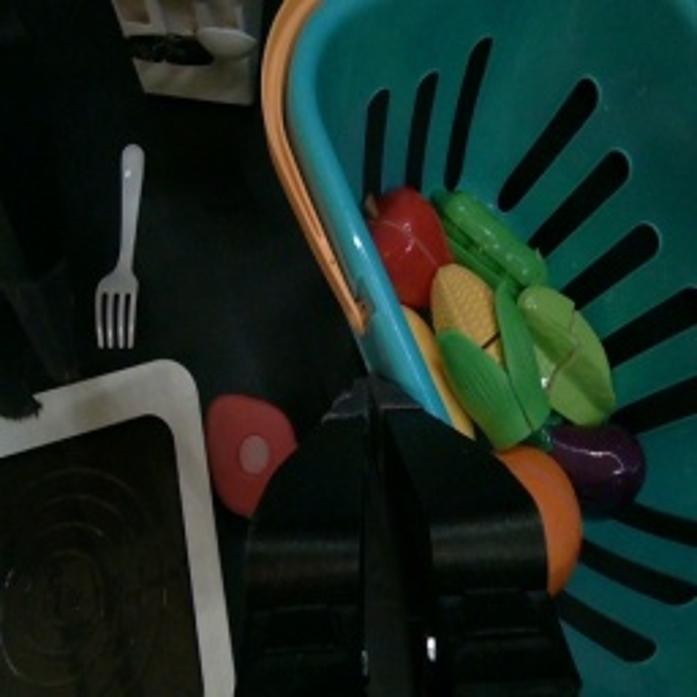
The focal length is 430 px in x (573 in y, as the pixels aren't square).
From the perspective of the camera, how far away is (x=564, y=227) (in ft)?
0.839

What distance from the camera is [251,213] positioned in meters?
0.276

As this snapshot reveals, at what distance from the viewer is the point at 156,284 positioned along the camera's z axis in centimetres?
25.6

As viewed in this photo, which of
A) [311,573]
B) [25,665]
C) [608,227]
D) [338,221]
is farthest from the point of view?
[608,227]

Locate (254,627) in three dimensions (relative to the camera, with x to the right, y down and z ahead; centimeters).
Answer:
(-1.6, 3.5, 7.0)

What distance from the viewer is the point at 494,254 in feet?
0.788

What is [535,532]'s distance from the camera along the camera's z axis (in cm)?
7.2

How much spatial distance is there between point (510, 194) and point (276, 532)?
24.7 cm

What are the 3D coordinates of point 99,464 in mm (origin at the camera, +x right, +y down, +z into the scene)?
(-126, 44, 212)

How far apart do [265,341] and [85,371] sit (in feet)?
0.330

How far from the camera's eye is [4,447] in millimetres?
207

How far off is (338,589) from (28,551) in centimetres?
20.1

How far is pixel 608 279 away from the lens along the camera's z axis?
245 millimetres

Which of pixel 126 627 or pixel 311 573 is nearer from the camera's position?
pixel 311 573

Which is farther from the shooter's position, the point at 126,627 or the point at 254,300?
the point at 254,300

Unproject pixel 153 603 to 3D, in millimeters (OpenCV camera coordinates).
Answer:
(-93, 91, 201)

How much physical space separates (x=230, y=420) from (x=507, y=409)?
0.140 meters

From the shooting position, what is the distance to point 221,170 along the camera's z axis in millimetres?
281

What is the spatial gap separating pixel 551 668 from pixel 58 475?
0.741 feet

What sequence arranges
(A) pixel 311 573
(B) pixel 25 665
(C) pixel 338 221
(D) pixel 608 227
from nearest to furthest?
1. (A) pixel 311 573
2. (C) pixel 338 221
3. (B) pixel 25 665
4. (D) pixel 608 227

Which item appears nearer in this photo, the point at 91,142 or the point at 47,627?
the point at 47,627

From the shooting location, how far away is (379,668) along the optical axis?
224 mm

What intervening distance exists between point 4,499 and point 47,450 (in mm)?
24
